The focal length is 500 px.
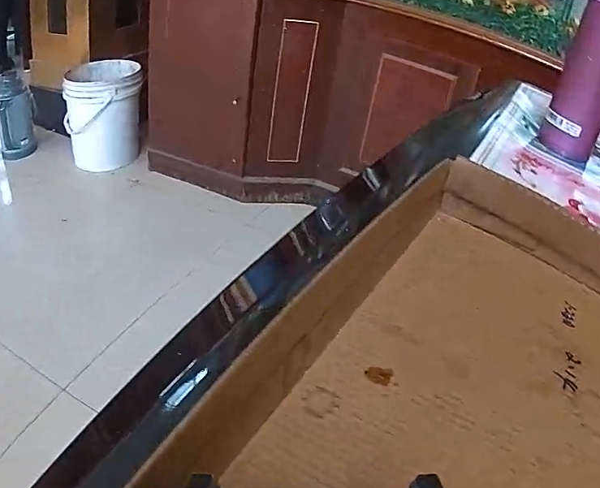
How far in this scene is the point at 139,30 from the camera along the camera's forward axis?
188.4cm

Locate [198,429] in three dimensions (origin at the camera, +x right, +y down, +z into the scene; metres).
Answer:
(-0.029, 0.051, 0.132)

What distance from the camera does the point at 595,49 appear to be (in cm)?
40.8

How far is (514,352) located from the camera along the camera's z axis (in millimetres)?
217

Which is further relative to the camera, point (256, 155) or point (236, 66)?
point (256, 155)

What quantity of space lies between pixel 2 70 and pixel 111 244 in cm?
238.3

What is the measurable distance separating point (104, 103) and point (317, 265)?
162.0cm

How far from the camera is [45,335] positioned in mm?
1133

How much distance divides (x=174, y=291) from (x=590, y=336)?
1.186m

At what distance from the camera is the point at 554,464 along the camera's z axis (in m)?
0.167

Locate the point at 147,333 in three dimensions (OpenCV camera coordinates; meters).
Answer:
(-0.378, 0.210, 1.179)

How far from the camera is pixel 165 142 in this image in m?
1.718

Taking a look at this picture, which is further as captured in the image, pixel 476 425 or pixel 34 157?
pixel 34 157

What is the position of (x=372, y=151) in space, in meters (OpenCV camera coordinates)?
(0.223, -0.297, 1.550)

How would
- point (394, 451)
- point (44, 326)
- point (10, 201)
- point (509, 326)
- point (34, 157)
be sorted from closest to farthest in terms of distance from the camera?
1. point (394, 451)
2. point (509, 326)
3. point (44, 326)
4. point (10, 201)
5. point (34, 157)

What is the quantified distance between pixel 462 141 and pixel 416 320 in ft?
0.815

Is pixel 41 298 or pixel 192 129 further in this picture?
pixel 192 129

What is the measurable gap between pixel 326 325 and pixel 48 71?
7.233 feet

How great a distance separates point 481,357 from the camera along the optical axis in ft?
0.692

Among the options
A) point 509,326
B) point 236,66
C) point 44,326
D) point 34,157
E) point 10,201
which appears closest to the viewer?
point 509,326

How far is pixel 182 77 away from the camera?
154.5cm

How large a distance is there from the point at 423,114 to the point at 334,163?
1.160 ft

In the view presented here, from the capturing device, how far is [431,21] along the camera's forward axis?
1250 millimetres
